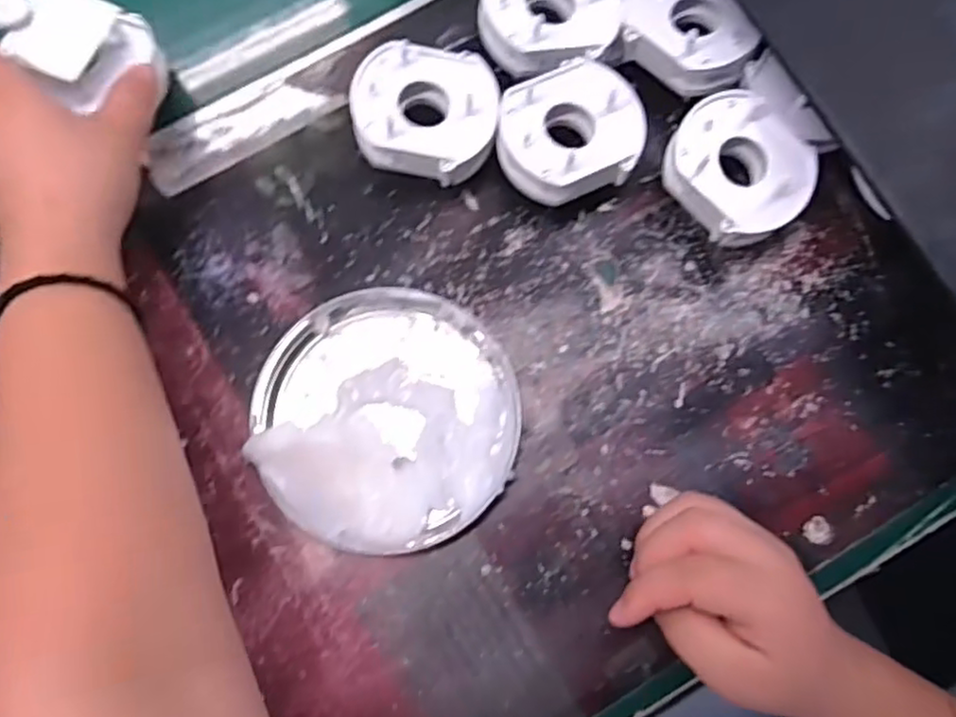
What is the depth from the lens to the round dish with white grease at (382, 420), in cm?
33.0
